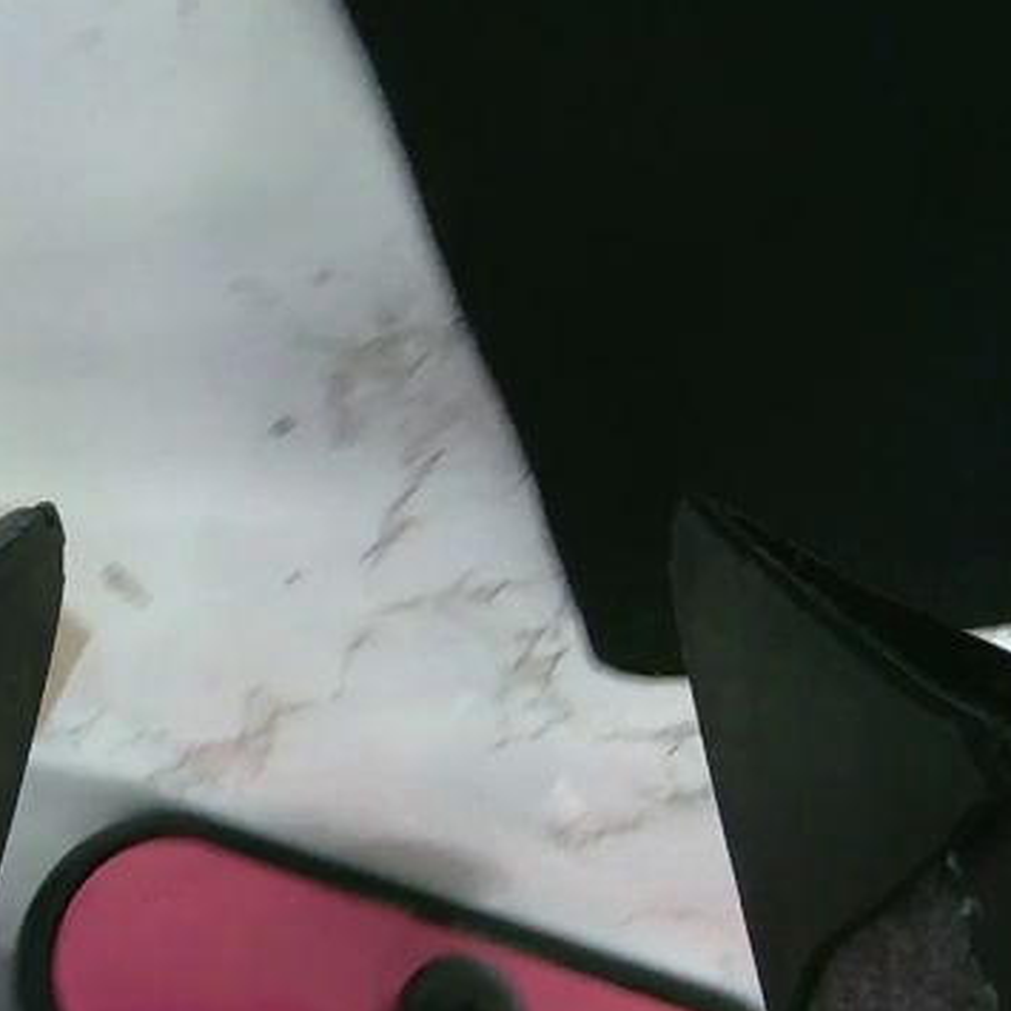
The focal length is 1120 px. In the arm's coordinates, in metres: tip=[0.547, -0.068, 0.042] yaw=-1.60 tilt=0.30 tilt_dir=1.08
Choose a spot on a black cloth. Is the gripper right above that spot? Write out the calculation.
Black cloth: at (818, 44)
Spot straight below the gripper: (408, 397)
Offset right in the picture ≈ 0.043 m
Offset up in the picture ≈ 0.060 m
Picture right, in the arm's axes = (cos(yaw), sin(yaw)) = (cos(-1.60), sin(-1.60)) = (-0.029, -1.000)
Picture up, in the arm's axes = (-sin(yaw), cos(yaw)) = (1.000, -0.029)
Move = offset right × picture right + offset up × picture up = 0.043 × (-0.029, -1.000) + 0.060 × (1.000, -0.029) = (0.059, -0.045) m
Target = tip + move = (0.547, -0.068) + (0.059, -0.045) = (0.606, -0.113) m
Distance to move = √(0.059² + (-0.045)²) = 0.074 m
Lined up (within 0.02 m)? 0.074 ≥ 0.02, so no
